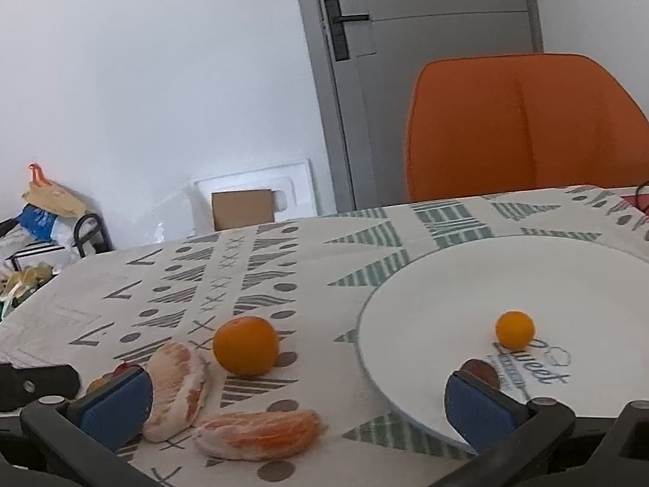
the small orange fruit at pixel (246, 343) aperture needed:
4.2 centimetres.
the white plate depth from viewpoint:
22.7 centimetres.
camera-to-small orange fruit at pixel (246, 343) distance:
27.9 centimetres.
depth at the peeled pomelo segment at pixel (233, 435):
22.0 centimetres.
